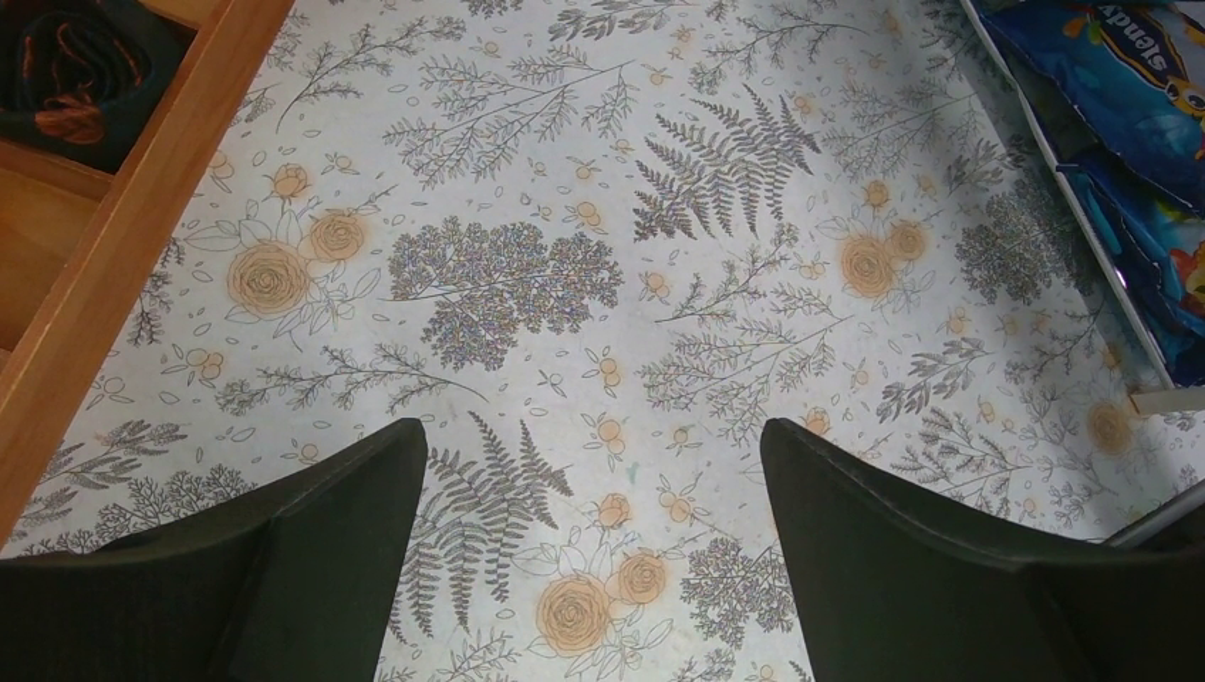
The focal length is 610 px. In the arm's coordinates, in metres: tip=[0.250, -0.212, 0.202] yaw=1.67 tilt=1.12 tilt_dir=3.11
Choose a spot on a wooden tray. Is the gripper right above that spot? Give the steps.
Wooden tray: pixel (81, 304)
Spot straight below the gripper: (509, 459)
Error right in the image: about -0.189 m
Error up in the image: about 0.061 m
Image right, in the arm's axes = (cos(yaw), sin(yaw)) = (cos(1.67), sin(1.67)) = (-0.099, 0.995)
Image up, in the arm's axes = (-sin(yaw), cos(yaw)) = (-0.995, -0.099)
Move = error right * image right + error up * image up = -0.189 * (-0.099, 0.995) + 0.061 * (-0.995, -0.099) = (-0.042, -0.194) m
New position = tip + move = (0.250, -0.212) + (-0.042, -0.194) = (0.208, -0.406) m
Length of the move = sqrt((-0.042)^2 + (-0.194)^2) = 0.198 m
Lined up (within 0.02 m)? 0.198 >= 0.02, so no
